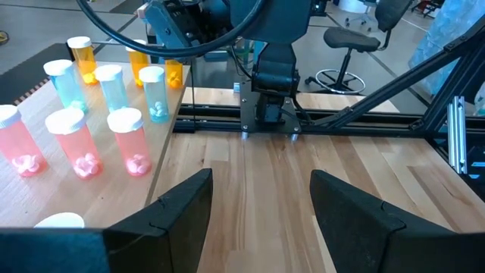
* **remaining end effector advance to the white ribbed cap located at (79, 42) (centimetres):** 26
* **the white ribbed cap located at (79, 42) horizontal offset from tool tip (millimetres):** left by 236
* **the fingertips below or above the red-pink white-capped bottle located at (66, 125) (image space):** below
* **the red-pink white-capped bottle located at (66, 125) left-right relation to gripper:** left
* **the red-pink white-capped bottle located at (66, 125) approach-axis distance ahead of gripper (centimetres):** 9
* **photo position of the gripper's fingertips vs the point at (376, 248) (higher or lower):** higher
